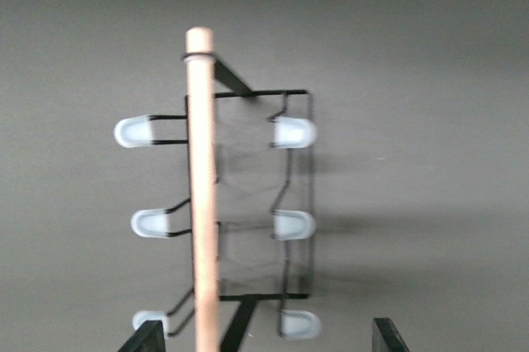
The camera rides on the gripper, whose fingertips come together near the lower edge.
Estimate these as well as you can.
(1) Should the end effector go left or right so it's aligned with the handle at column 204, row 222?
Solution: From what I can see, left.
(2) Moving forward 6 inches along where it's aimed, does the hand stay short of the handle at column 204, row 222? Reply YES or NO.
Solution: NO
